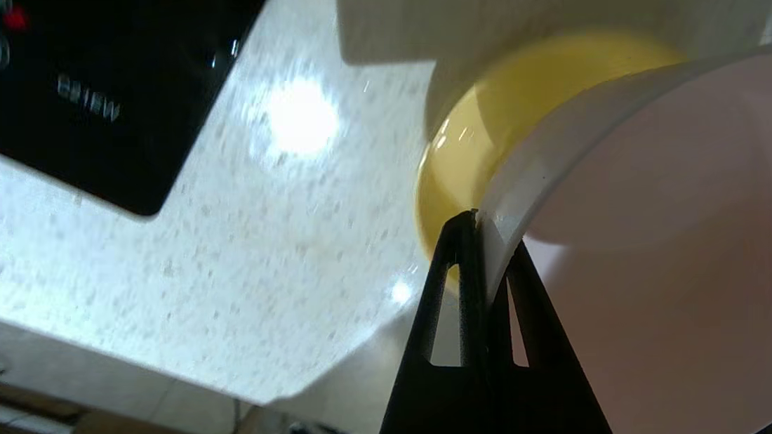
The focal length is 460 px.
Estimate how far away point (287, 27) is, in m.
0.18
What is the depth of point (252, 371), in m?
0.28
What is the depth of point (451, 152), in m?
0.22
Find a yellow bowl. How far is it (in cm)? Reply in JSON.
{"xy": [573, 62], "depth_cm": 20.0}
